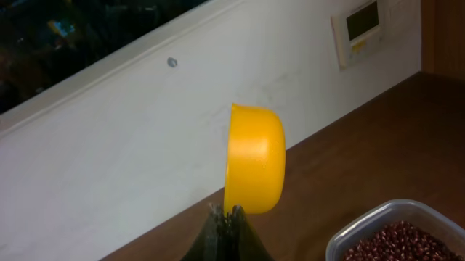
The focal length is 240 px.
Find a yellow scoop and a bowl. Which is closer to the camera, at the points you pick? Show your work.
Yellow scoop: at (256, 162), depth ≈ 10.8 cm
Bowl: at (407, 210), depth ≈ 33.0 cm
Compare the depths: 10.8 < 33.0
Answer: yellow scoop
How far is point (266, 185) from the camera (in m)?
0.11
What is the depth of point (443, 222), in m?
0.29
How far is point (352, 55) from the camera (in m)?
0.54
